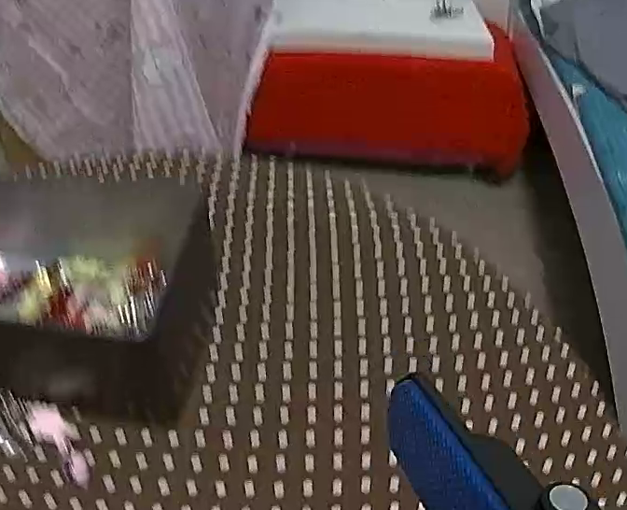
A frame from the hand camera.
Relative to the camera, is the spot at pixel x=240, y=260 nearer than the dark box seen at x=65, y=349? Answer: no
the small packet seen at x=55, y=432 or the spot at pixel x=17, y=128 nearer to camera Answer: That's the small packet seen at x=55, y=432.
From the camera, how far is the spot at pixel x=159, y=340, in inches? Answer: The depth is 8.2in.
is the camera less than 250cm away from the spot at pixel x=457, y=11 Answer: yes
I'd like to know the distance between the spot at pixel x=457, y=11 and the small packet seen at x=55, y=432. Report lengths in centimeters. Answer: roughly 148.0cm
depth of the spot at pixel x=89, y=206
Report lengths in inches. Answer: The depth is 10.9in.
